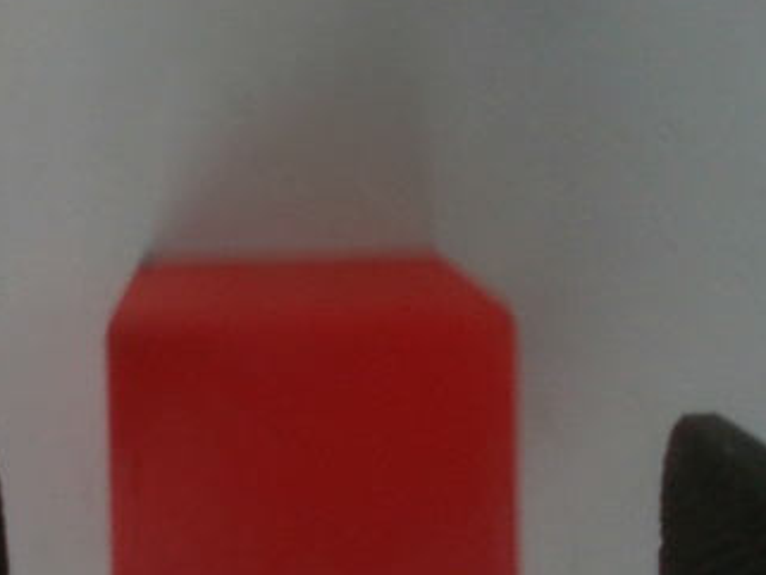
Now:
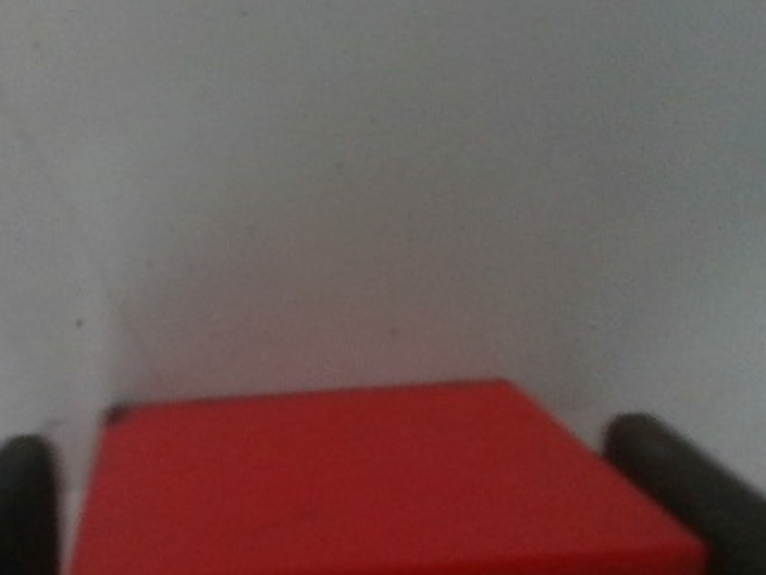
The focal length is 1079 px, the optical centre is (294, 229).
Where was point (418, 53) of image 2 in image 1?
out of view
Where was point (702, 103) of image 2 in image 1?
out of view
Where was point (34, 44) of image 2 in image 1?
out of view
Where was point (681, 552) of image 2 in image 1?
on the gripper
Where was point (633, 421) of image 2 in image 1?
on the gripper
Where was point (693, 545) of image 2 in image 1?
on the gripper
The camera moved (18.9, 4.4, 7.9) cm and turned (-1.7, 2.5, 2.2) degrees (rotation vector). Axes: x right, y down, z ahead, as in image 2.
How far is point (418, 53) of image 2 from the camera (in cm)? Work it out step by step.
Match in image 1: out of view, so can't triangulate
Estimated depth ≈ 13.8 cm
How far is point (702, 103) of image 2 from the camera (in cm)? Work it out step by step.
Match in image 1: out of view, so can't triangulate
Estimated depth ≈ 14.3 cm
